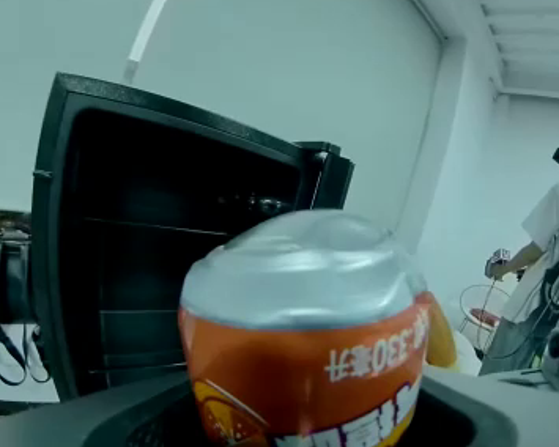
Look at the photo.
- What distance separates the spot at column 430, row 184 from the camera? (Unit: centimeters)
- 147.9 centimeters.
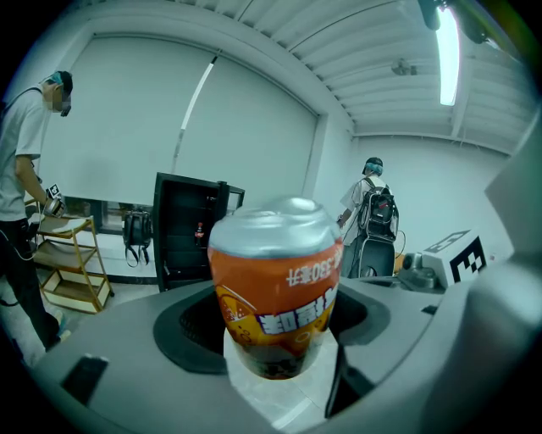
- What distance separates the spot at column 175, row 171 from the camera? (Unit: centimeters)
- 99.0 centimeters.
